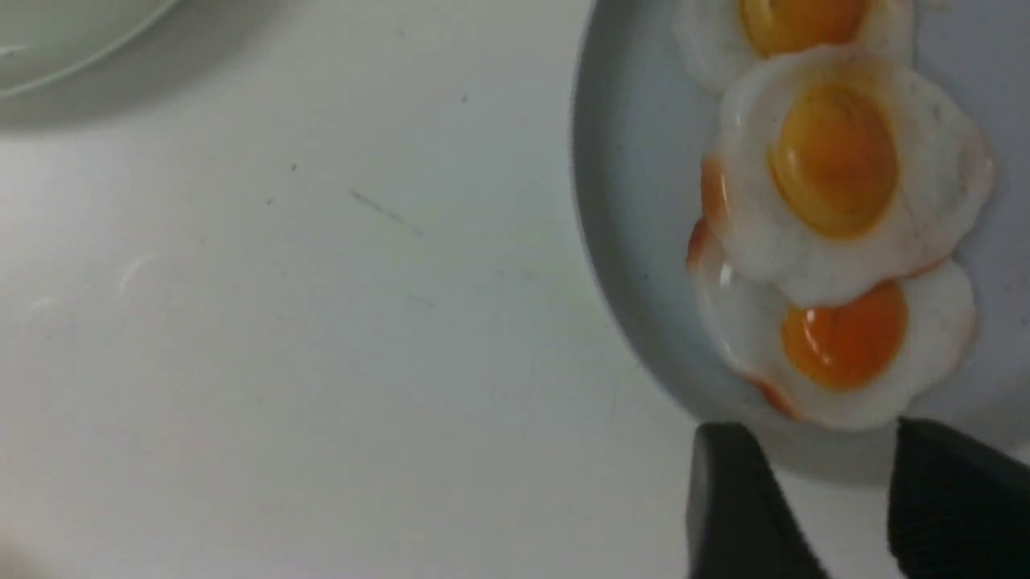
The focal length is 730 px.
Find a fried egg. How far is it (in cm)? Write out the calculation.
Location: (842, 363)
Endpoints: (701, 313), (962, 355)
Apparent size = √((962 − 701)² + (355 − 313)²) = 264 px
True size ≈ 8.5 cm
Depth = focal length × true size / apparent size = 730 × 8.5 / 264 = 23.5 cm
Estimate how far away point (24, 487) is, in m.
0.200
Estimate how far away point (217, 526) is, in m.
0.208
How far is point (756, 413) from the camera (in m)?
0.221
